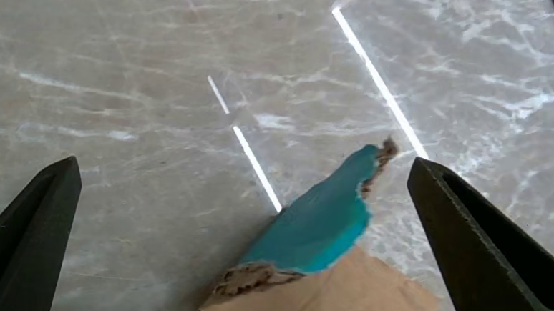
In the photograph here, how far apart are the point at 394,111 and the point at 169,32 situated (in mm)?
101

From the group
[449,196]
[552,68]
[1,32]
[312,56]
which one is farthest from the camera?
[552,68]

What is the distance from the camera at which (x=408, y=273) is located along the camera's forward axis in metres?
0.172

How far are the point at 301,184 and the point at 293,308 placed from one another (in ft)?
0.149

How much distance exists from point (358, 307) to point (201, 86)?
93 millimetres

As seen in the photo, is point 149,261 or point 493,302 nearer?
point 493,302

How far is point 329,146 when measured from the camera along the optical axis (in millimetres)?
183

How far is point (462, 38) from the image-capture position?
10.29 inches

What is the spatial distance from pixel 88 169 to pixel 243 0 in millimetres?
104

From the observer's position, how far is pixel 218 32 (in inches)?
7.19

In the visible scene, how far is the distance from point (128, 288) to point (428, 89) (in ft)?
0.546

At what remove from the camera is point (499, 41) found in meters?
0.278

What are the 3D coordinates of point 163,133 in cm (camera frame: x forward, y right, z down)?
(15.0, -3.7, -0.7)

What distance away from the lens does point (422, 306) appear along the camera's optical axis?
16.8cm

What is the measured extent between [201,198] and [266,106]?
0.049 meters

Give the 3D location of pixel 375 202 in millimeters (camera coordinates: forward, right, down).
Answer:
(185, 37, 18)

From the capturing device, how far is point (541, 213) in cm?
22.4

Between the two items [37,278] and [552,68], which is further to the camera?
[552,68]

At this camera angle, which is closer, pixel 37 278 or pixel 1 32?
pixel 37 278

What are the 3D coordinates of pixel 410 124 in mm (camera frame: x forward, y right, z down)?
(211, 56, -13)

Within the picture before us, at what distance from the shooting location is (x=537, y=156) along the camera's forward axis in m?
0.244

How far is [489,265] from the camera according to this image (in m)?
0.092

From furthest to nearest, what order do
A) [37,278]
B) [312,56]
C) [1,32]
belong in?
1. [312,56]
2. [1,32]
3. [37,278]
